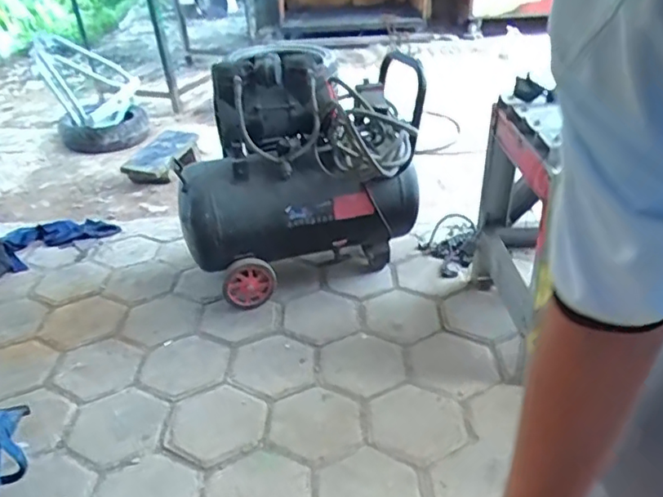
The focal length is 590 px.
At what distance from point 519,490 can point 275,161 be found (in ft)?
3.846

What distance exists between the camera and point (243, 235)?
4.794ft

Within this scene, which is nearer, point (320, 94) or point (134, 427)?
point (134, 427)

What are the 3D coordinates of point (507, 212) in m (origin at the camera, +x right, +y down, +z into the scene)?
(0.449, -0.093, 1.498)

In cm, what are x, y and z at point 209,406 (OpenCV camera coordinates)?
(-26.0, 33.6, 125.1)

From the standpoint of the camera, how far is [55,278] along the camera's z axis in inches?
68.83

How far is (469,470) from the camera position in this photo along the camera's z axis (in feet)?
3.564

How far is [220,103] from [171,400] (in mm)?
702

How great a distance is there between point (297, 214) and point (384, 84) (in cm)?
43.4

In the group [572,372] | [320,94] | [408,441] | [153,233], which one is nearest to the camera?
[572,372]

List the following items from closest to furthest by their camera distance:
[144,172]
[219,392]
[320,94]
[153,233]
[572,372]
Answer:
[572,372], [219,392], [320,94], [153,233], [144,172]

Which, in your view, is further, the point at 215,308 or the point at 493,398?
the point at 215,308

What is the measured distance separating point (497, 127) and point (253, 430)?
0.852 metres

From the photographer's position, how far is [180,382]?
4.279 feet

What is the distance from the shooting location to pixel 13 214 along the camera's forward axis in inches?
95.47

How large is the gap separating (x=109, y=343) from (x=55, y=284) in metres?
0.360

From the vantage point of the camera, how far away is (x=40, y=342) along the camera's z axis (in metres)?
1.502

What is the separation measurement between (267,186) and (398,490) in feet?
2.478

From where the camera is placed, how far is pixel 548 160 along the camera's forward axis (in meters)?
1.084

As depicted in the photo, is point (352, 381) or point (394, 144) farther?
point (394, 144)

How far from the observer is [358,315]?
4.961ft

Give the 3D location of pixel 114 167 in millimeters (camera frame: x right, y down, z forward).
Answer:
(-985, -365, 2669)

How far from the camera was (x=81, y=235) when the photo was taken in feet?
6.441
